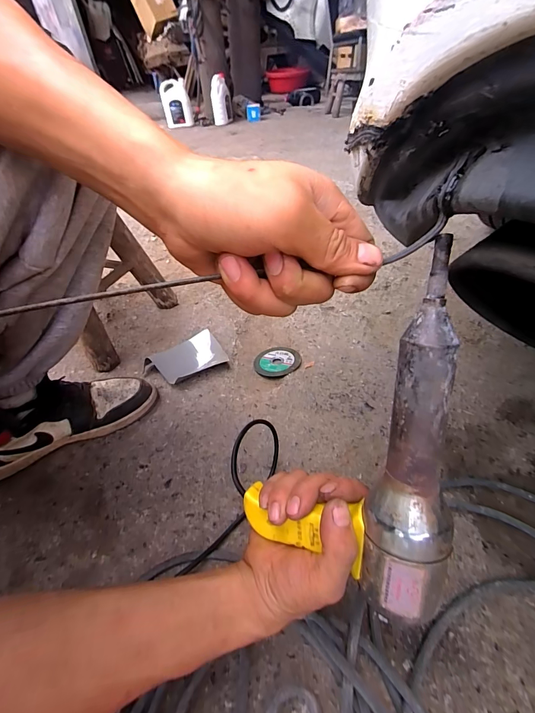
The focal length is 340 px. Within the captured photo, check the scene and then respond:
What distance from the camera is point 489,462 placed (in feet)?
1.445

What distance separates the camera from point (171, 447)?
492mm

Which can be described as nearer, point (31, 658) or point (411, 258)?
point (31, 658)

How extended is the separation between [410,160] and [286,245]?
0.360 ft

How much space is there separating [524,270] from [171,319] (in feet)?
2.170

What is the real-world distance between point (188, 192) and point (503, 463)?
1.614 ft

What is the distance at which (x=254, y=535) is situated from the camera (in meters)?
0.290

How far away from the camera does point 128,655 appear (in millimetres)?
213

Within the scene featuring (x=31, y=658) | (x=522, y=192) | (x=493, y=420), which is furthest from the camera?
(x=493, y=420)

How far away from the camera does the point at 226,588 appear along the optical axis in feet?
0.854

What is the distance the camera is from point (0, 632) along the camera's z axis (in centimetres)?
19.7

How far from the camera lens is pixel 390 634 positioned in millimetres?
319

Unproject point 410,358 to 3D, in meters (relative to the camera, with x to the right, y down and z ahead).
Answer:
(0.083, 0.001, 0.195)

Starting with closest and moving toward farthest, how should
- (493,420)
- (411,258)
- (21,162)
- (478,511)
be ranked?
(21,162) → (478,511) → (493,420) → (411,258)

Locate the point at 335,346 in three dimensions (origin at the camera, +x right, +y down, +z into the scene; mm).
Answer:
(128, -20, 636)

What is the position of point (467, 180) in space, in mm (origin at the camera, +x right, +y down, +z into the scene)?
(98, -86, 165)

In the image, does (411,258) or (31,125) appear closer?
(31,125)

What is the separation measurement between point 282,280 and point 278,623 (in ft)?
0.822

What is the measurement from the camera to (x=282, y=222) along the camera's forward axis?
0.154m

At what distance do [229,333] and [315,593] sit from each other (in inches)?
20.07

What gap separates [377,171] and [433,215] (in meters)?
0.080

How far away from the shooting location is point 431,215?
7.72 inches

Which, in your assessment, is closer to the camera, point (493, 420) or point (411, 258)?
point (493, 420)
